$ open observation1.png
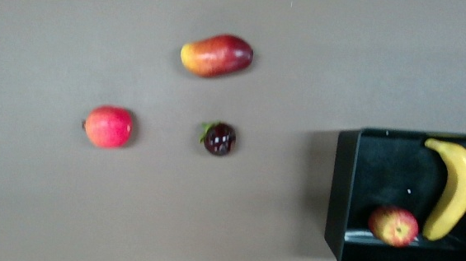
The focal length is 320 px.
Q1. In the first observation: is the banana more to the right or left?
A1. right

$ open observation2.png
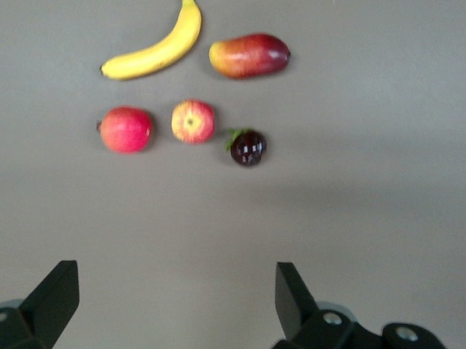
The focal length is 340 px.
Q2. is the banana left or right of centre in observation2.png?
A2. left

